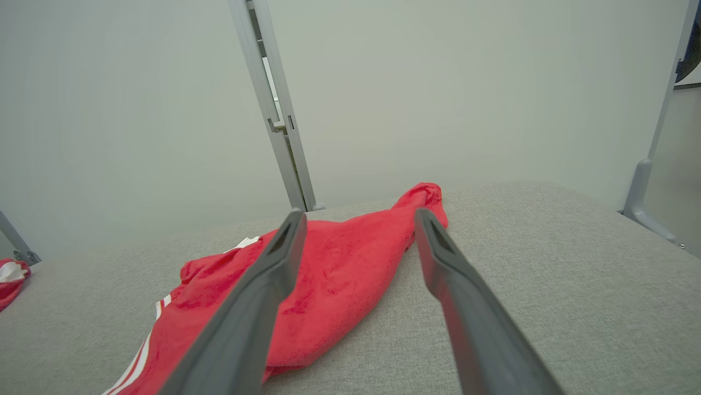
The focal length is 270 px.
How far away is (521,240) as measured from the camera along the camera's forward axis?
32.6cm

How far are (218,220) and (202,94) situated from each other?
0.364m

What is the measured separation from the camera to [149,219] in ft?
2.723

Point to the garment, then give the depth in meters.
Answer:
(328, 274), 0.272 meters

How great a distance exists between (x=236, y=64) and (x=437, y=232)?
2.323ft

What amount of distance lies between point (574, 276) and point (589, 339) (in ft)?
0.242

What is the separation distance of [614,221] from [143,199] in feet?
3.504

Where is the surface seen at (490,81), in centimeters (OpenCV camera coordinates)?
(33.7, -28.0, 65.2)

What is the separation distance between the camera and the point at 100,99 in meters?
0.676

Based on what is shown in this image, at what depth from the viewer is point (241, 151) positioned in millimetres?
735

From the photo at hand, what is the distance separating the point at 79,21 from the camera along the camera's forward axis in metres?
0.600

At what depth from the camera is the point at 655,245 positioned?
287mm

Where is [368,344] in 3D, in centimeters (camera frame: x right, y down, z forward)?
(1.5, 12.8, 23.5)

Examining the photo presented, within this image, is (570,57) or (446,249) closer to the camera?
(446,249)

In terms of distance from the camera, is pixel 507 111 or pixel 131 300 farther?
pixel 507 111

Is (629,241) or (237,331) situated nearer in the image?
(237,331)

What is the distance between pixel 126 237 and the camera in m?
0.857

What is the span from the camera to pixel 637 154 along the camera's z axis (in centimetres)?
72.0
